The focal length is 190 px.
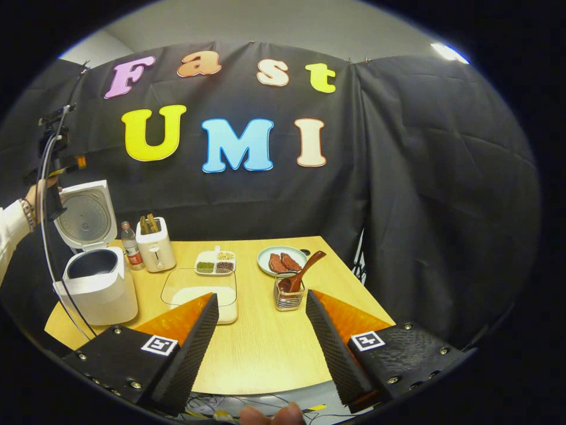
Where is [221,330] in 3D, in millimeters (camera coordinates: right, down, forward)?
(-146, 346, 382)

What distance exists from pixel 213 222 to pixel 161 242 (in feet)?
1.201

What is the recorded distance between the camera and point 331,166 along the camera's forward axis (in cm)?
99.6

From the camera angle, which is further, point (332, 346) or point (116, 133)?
point (116, 133)

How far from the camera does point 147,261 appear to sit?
51.9 centimetres

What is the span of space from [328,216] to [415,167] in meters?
0.583

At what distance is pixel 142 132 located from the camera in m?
0.606

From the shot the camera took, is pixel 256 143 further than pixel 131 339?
Yes

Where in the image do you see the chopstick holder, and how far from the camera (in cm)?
[288,296], 46.7 cm

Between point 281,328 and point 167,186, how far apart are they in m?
0.797

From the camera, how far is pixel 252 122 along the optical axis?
0.813 meters

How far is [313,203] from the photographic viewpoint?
1.003 m

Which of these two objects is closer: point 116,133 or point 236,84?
point 116,133

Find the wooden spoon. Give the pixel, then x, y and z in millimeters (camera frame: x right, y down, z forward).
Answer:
[300,274], at (52, 189, 487)

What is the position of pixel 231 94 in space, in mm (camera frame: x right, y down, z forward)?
(-225, -654, 724)

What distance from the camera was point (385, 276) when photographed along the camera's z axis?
0.842 metres

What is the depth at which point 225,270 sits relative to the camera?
62.6 centimetres

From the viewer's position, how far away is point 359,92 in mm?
932

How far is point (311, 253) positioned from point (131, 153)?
38.04 inches
